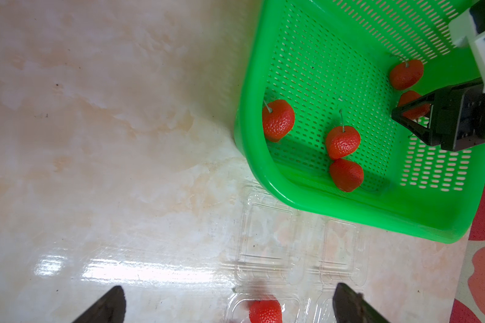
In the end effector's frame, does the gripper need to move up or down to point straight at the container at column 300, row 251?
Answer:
down
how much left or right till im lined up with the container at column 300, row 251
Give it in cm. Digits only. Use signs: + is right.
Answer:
10.3
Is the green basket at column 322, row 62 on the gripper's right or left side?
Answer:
right
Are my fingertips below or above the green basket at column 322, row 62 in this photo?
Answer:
below
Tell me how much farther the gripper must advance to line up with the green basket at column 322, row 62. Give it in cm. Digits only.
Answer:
24.0
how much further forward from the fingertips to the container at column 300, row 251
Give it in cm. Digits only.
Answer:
15.1
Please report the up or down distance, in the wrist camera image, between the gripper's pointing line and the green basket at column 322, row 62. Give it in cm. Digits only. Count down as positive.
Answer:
-9.4
